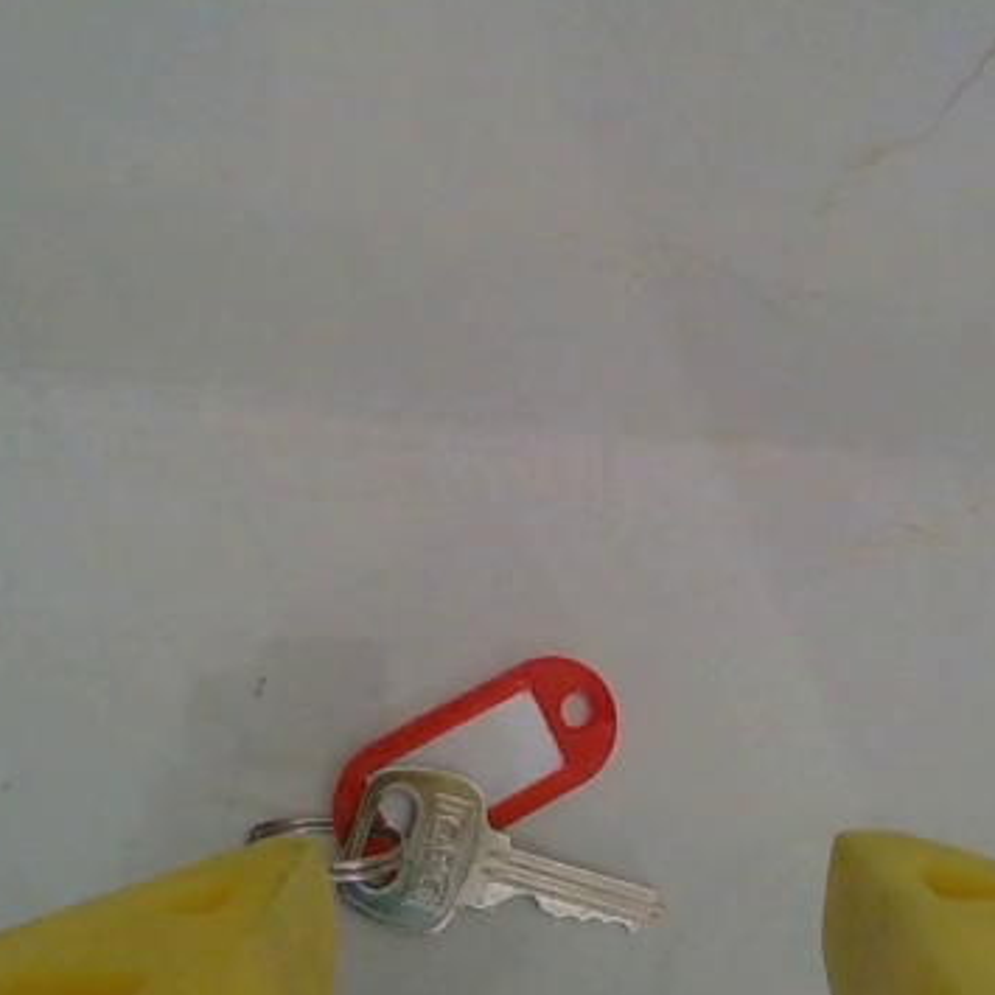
Ignoring left-right and up-down, how far ahead of the fingers along the approach axis is the glossy red oval tag at pixel (539, 791), in inches? Round it.
3 in
